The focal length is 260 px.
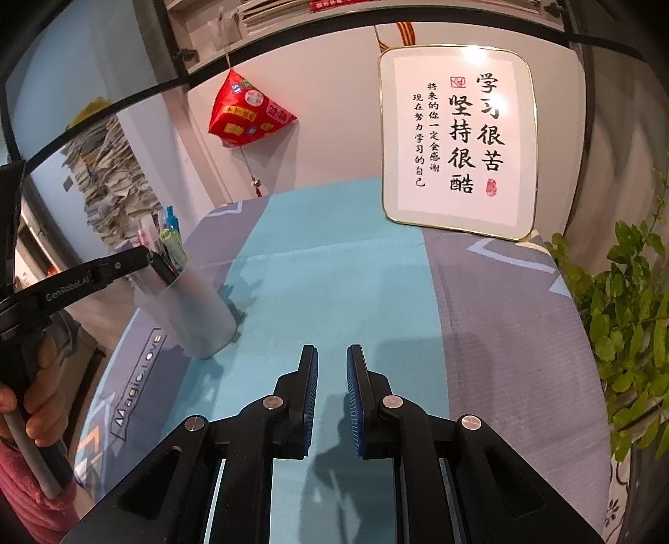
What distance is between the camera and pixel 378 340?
0.21 meters

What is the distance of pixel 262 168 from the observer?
646 millimetres

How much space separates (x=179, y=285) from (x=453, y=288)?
0.25m

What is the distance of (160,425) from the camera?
189mm

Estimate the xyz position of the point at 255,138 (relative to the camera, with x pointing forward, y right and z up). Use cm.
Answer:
(51.4, -18.1, 34.4)

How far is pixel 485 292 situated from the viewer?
21.4 cm

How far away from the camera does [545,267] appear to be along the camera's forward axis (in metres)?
0.21

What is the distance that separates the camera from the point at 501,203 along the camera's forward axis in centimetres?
23.7

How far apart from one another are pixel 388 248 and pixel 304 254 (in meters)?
0.10

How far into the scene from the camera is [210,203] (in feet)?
2.26

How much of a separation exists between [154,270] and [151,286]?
0.01m

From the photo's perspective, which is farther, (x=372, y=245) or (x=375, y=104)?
(x=375, y=104)

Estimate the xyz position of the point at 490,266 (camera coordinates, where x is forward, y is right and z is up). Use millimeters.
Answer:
(233, 165, 20)

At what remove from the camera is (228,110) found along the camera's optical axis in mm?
405

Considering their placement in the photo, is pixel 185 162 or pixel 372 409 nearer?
pixel 372 409

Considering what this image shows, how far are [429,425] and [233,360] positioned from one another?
0.21 meters

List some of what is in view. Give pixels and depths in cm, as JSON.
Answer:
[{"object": "teal-and-grey mat", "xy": [335, 272], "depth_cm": 28.0}]

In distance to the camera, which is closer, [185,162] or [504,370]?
[504,370]
